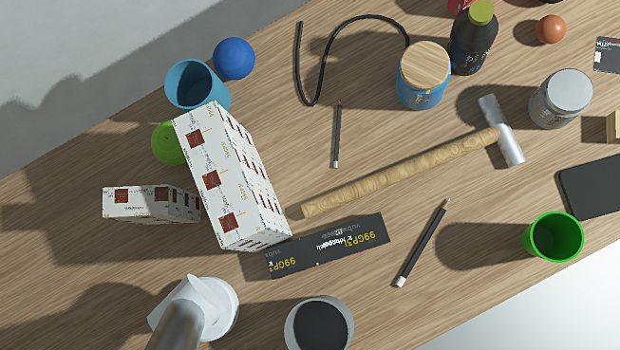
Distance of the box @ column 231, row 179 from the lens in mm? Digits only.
799

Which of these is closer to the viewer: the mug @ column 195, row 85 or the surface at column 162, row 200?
surface at column 162, row 200

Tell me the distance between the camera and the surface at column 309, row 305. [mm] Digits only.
980

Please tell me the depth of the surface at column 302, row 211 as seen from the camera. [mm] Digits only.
1004

